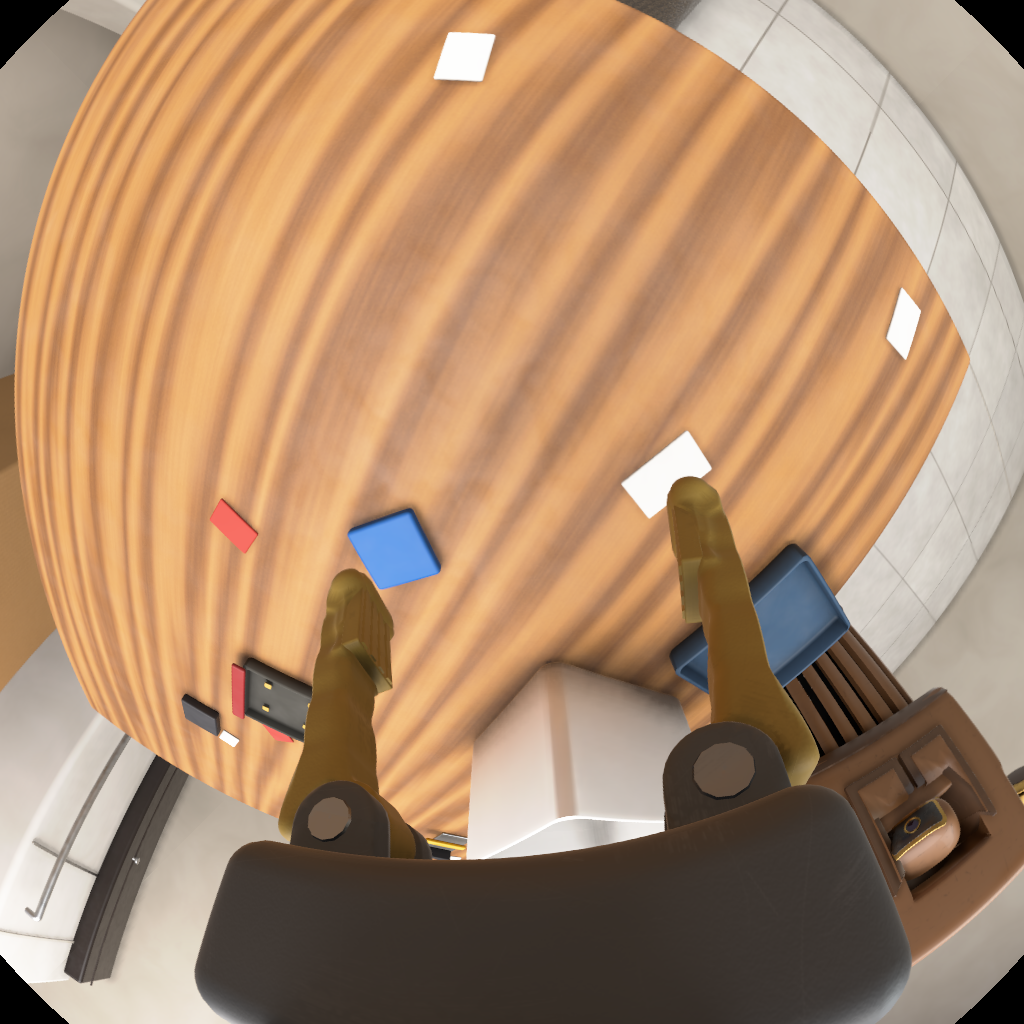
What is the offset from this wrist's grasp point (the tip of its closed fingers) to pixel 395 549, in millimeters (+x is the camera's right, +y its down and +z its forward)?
(-79, 9, 126)

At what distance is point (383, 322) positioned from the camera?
0.680 feet

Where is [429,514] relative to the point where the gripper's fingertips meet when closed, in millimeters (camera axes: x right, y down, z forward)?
(-56, -15, 126)

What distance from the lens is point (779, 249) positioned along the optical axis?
181mm

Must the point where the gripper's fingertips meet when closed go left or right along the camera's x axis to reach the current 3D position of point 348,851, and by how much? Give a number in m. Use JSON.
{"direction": "left", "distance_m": 0.028}

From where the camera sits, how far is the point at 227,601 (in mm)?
297

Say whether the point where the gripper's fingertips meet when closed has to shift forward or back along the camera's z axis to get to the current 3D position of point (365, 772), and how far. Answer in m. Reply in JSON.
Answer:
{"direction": "back", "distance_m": 0.061}

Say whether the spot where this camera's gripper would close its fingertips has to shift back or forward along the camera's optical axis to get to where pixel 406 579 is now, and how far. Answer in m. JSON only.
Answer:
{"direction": "forward", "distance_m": 0.137}

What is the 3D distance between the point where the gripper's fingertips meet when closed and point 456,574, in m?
0.155

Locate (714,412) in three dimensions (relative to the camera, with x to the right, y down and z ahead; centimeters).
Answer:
(12.8, -6.3, 23.1)

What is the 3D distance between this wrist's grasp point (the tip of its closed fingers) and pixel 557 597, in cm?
16.6

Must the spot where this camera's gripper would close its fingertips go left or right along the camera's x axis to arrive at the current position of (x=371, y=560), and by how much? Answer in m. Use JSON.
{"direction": "left", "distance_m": 0.098}

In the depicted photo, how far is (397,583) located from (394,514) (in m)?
0.052

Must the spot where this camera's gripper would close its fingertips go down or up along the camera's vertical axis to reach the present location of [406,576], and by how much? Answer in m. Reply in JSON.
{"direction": "down", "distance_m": 0.028}

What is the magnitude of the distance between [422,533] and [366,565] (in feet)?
0.158

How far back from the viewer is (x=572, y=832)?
32.4cm

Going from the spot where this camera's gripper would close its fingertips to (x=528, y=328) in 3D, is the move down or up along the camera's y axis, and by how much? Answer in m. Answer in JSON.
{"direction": "up", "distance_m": 0.118}

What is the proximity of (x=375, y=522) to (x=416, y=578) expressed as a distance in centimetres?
4.8

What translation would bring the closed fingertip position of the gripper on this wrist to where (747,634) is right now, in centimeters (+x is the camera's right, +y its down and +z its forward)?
(4.2, 0.7, -6.9)

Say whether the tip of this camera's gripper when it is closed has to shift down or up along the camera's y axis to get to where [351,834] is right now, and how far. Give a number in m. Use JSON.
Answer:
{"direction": "down", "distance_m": 0.037}
